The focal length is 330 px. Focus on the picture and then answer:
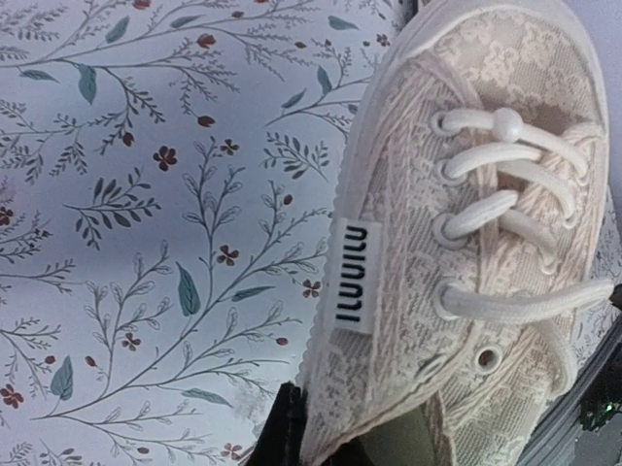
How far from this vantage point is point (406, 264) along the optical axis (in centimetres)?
7.2

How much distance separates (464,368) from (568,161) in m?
0.07

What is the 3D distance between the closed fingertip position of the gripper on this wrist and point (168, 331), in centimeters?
13.5

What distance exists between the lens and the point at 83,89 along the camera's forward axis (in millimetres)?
191

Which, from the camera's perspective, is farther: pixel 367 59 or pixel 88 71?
pixel 367 59

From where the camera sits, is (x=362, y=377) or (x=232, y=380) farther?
(x=232, y=380)

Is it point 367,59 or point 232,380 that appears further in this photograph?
point 367,59

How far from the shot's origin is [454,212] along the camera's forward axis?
7.4 centimetres

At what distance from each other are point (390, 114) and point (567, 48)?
7.3cm

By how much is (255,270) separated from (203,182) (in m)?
0.07

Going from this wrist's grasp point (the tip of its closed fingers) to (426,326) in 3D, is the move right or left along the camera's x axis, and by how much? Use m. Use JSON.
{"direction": "right", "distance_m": 0.025}

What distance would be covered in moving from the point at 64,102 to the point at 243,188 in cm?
15.3

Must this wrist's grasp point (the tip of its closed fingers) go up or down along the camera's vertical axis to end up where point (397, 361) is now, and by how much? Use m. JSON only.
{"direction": "up", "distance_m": 0.023}

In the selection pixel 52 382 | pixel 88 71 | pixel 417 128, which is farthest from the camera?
pixel 88 71

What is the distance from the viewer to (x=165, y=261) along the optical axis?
0.20m

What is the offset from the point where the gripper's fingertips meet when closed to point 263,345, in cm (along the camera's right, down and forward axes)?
(-3.0, 2.7, 11.9)

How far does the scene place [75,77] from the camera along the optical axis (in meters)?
0.19

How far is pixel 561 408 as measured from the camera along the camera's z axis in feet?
1.06

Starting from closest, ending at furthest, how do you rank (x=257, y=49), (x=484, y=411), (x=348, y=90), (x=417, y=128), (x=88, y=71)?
(x=484, y=411) < (x=417, y=128) < (x=88, y=71) < (x=257, y=49) < (x=348, y=90)

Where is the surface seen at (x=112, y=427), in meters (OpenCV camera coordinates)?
(-0.132, 0.134, 0.168)

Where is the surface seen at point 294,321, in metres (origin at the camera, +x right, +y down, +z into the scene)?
(-0.009, 0.064, 0.222)

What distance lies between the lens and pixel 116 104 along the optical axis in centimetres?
19.9

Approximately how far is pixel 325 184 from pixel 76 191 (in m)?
0.18

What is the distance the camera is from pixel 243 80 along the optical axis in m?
0.23

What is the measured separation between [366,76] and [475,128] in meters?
0.22

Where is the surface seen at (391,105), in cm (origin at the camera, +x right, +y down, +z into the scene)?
(2.4, -3.6, 9.1)

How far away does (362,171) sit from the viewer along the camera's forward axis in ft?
0.28
